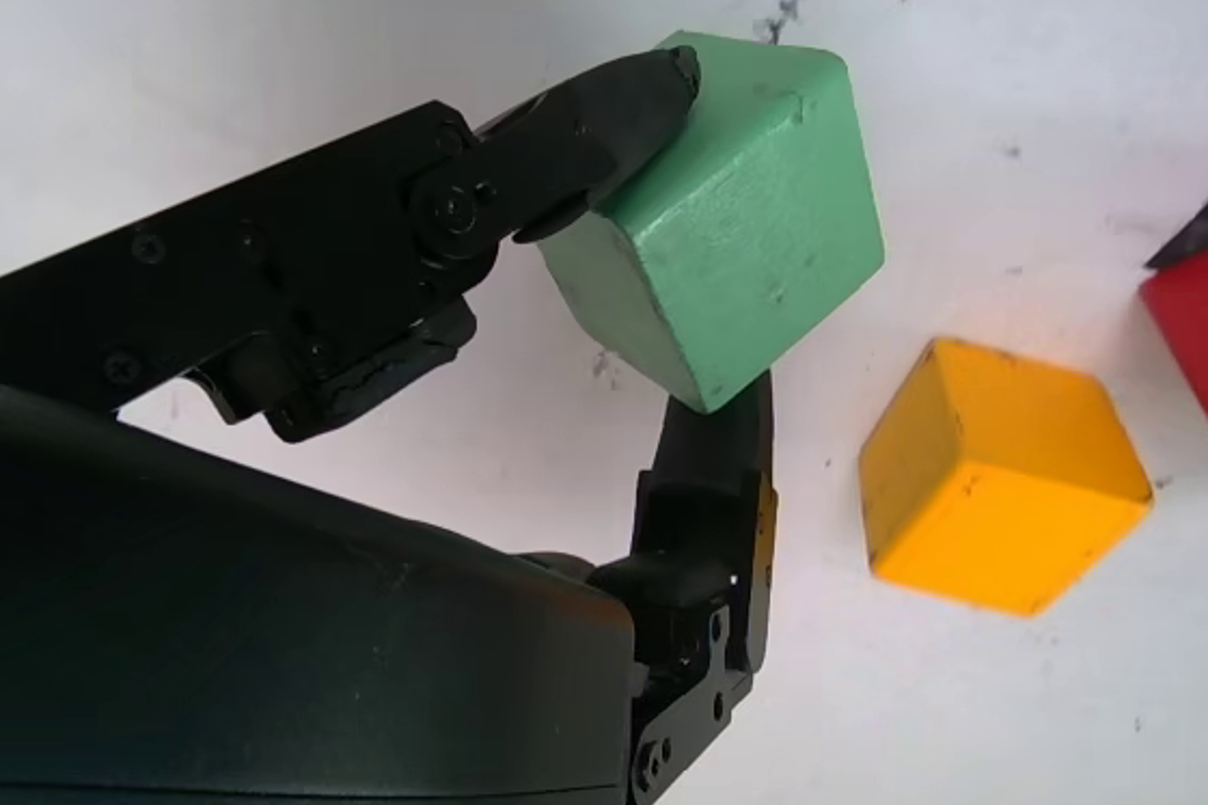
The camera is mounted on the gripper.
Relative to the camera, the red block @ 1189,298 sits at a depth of 18.9 cm.
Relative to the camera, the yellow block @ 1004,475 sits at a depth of 18.8 cm.
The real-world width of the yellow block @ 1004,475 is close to 7.0 cm.
